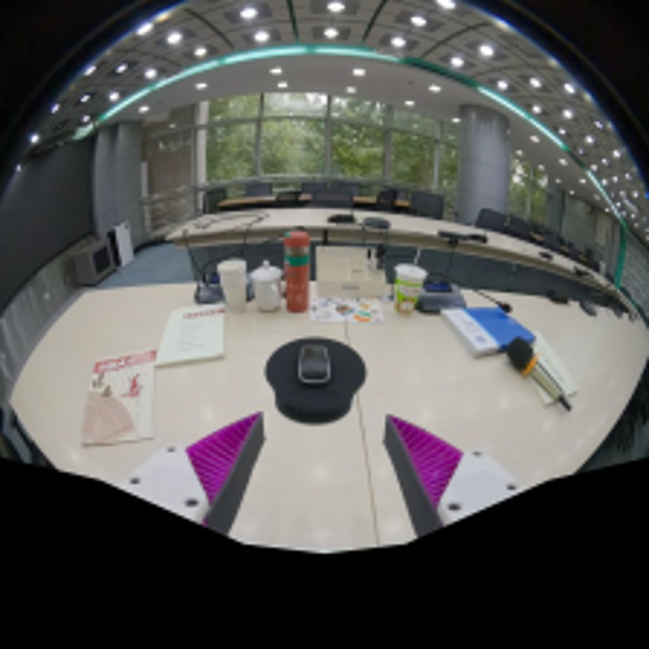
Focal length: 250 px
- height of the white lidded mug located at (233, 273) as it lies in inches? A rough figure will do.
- It's 6 inches tall.
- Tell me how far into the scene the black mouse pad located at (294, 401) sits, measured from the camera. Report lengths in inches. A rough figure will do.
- Roughly 18 inches.
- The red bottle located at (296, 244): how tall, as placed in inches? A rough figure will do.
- Its top is 9 inches up.
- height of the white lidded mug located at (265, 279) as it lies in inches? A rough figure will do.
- I'd say 5 inches.
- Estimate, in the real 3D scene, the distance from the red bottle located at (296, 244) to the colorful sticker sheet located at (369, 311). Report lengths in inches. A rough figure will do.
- Approximately 11 inches.
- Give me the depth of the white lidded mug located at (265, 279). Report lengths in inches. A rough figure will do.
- Approximately 26 inches.
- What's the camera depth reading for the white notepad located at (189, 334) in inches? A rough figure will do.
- Somewhere near 24 inches.
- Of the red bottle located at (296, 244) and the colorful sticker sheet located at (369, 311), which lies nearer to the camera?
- The red bottle is closer.
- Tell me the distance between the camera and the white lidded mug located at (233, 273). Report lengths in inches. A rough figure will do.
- Roughly 25 inches from the viewpoint.
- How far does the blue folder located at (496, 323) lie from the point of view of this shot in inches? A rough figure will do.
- Roughly 26 inches.
